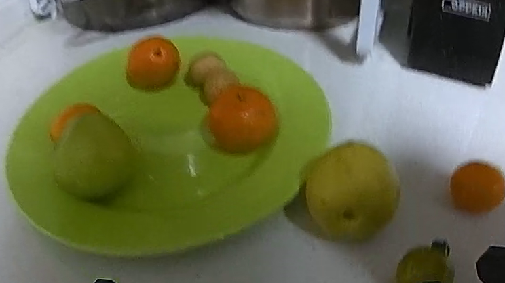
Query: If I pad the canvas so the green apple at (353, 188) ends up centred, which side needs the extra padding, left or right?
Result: right
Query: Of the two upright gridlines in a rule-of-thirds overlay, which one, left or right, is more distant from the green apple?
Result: left
